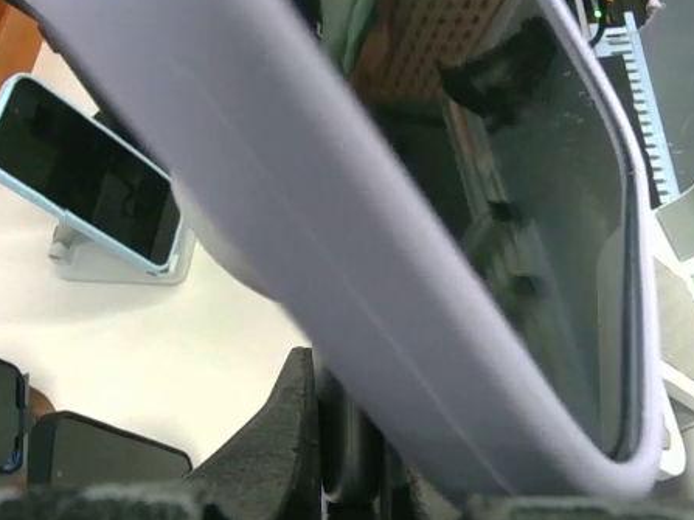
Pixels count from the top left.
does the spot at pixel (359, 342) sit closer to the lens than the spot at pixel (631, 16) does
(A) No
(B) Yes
(B) Yes
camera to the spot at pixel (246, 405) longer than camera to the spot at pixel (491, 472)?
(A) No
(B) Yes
(B) Yes
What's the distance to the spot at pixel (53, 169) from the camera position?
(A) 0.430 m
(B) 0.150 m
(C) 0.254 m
(A) 0.430 m
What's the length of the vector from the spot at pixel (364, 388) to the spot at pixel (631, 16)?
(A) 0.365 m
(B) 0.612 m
(B) 0.612 m
